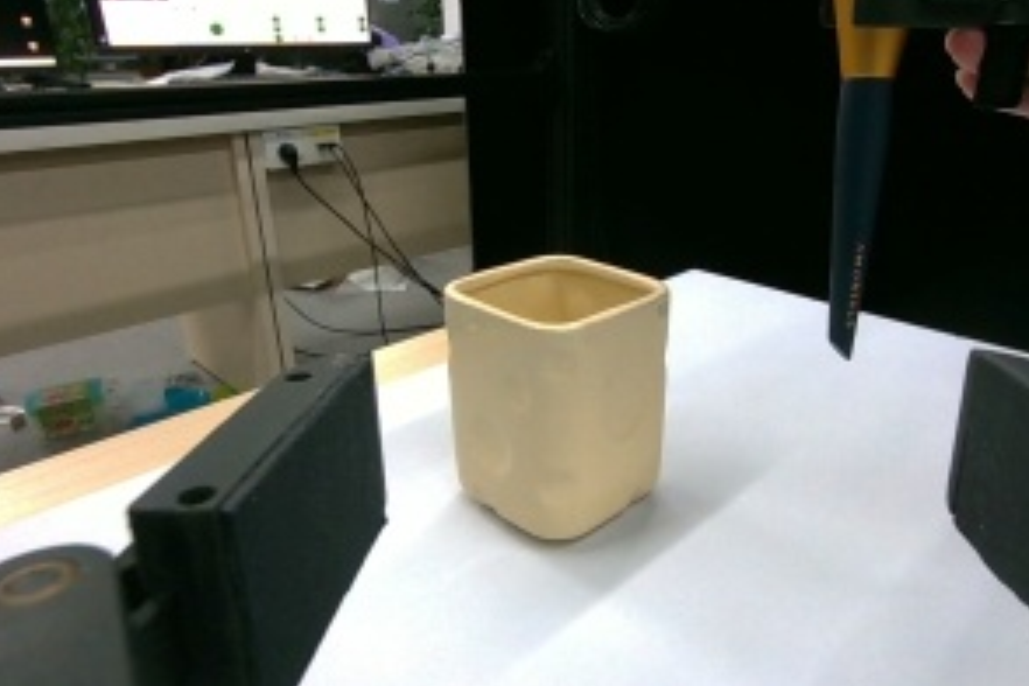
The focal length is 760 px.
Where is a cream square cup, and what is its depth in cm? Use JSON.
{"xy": [519, 393], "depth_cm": 31.1}
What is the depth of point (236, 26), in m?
1.608
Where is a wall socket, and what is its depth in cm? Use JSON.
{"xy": [313, 138], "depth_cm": 150.5}
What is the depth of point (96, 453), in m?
0.438
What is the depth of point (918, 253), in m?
1.126
